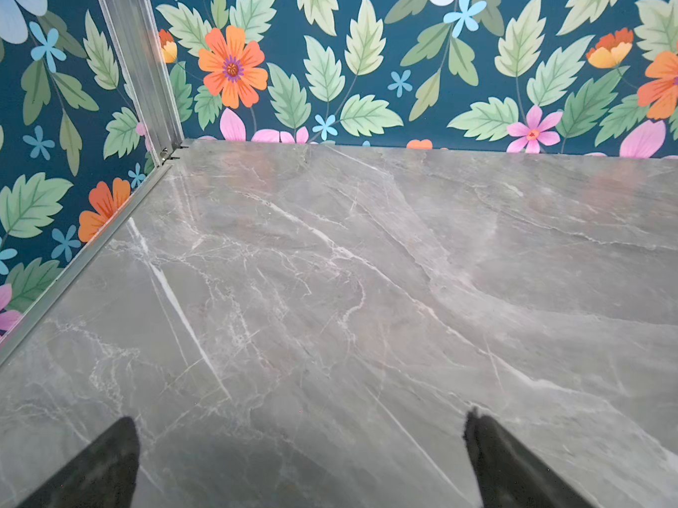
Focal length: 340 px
point (92, 325) z distance from camera: 216 millimetres.
dist point (590, 259) to point (92, 325): 374 millimetres.
point (196, 389) vs point (603, 328) nearer: Point (196, 389).
depth at point (590, 259): 282 millimetres.
